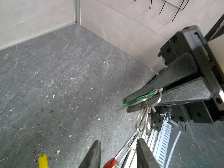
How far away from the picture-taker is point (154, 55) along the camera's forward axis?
0.74m

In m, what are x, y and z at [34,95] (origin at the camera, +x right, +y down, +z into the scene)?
(-0.300, 0.040, 0.471)

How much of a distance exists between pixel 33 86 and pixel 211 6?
32.55 inches

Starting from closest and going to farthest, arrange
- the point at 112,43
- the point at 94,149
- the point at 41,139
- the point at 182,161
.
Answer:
1. the point at 94,149
2. the point at 41,139
3. the point at 182,161
4. the point at 112,43

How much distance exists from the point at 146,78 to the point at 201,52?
57.1 cm

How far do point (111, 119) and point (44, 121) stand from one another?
0.788 ft

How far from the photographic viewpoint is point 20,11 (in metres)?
0.57

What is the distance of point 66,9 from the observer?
0.78 meters

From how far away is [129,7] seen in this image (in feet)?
2.16

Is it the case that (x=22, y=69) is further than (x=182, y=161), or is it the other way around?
(x=22, y=69)

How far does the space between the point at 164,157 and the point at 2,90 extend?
652 millimetres

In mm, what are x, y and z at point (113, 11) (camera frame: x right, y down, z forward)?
(15, -437, 726)

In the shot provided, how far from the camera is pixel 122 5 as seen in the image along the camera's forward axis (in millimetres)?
678

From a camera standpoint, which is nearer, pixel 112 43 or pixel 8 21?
pixel 8 21

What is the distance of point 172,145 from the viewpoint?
45.8 centimetres

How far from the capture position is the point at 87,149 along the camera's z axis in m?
0.40

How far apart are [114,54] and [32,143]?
0.57m

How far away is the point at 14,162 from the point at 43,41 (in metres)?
0.55

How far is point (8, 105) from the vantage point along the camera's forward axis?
0.43m

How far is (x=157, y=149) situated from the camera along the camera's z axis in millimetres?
438

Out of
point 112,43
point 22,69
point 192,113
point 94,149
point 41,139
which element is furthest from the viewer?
point 112,43

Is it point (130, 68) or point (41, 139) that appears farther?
point (130, 68)

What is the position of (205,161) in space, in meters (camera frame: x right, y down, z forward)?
(0.378, 0.292, 0.444)
